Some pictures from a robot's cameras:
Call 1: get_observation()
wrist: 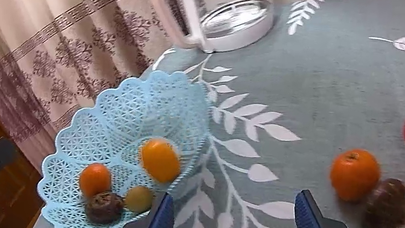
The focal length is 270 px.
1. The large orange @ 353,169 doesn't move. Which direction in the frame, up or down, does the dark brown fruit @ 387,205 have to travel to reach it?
Up.
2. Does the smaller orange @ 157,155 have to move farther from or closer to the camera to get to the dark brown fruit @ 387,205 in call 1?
Closer.
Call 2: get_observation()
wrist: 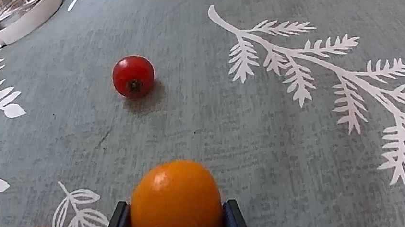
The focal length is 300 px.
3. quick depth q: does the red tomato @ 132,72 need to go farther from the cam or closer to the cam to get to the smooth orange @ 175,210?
Closer.
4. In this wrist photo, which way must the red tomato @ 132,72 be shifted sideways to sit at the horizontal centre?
Right.
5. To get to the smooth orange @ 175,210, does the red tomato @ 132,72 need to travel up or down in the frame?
Down.
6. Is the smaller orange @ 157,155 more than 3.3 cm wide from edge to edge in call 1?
Yep.
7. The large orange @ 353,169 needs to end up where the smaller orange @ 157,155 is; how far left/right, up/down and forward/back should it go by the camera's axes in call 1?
Left: 15.8 cm, up: 0.3 cm and forward: 7.1 cm.
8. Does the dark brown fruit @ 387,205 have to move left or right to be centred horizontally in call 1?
Left.
